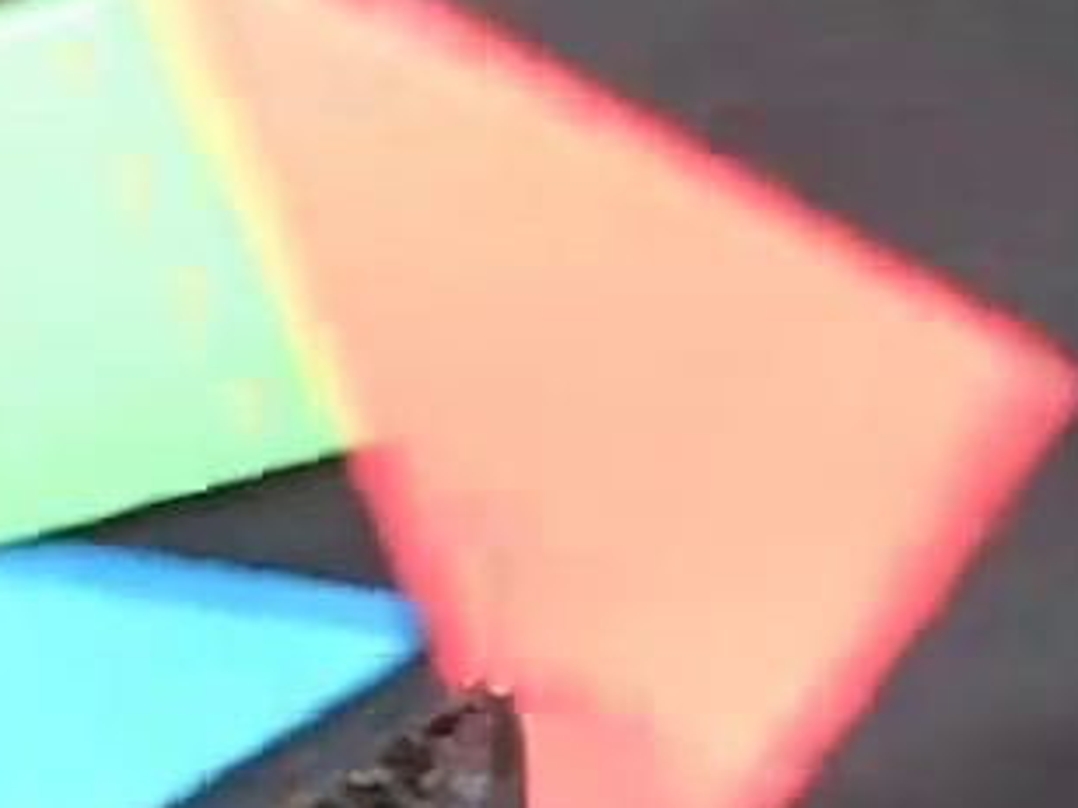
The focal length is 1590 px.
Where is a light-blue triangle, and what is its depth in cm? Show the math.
Location: (113, 704)
Edge pixels: (52, 544), (198, 791)
Span in the image = √((198 − 52)² + (791 − 544)²) = 287 px
True span ≈ 2.4 cm
Distance from the camera = focal length × true span ÷ span in the image = 1590 × 2.4 ÷ 287 = 13.3 cm
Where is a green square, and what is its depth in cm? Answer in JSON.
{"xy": [8, 246], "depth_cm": 11.7}
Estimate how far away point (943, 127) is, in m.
0.123
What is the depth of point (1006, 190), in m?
0.126
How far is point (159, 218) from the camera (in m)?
0.117
